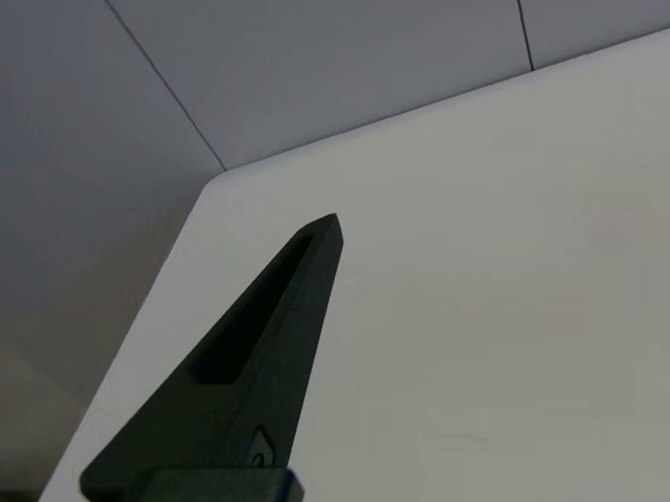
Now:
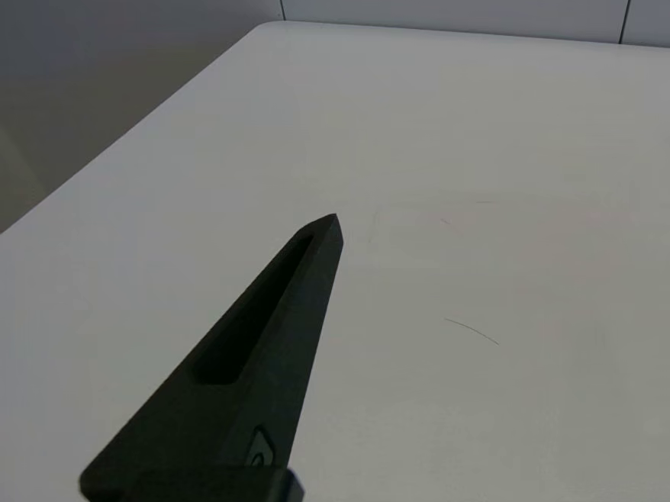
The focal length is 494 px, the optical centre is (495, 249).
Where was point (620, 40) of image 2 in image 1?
[531, 66]
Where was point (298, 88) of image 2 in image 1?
[255, 234]
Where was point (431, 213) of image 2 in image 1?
[406, 323]
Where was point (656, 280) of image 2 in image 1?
[625, 314]
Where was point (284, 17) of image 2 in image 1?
[224, 168]
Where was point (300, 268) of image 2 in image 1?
on the gripper
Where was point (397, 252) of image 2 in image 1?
[386, 375]
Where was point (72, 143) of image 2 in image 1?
[80, 344]
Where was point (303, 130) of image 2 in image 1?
hidden
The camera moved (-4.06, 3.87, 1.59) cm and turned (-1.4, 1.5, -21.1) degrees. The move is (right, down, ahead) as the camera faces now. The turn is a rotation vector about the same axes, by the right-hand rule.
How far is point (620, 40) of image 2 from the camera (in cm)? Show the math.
Match in image 1: (531, 66)
Lens distortion: small
Corrected for the turn = (531, 66) rotated by (1.4, -1.5, 21.1) degrees = (585, 76)
Disparity in y = 76 - 40 = 36 px
Pixels from centre = 76 - 249 = -173 px
Depth = (focal length × move down - pixels from centre × move ahead) / disparity = (494 × 3.87 - (-173) × 1.59) / 36 = (1911.78 - (-275.07)) / 36 = 2186.85 / 36 = 60.7 cm
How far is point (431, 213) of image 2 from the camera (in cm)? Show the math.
Match in image 1: (406, 323)
Lens distortion: small
Corrected for the turn = (406, 323) rotated by (1.4, -1.5, 21.1) degrees = (375, 272)
Disparity in y = 272 - 213 = 59 px
Pixels from centre = 272 - 249 = 23 px
Depth = (focal length × move down - pixels from centre × move ahead) / disparity = (494 × 3.87 - 23 × 1.59) / 59 = (1911.78 - 36.57) / 59 = 1875.21 / 59 = 31.8 cm
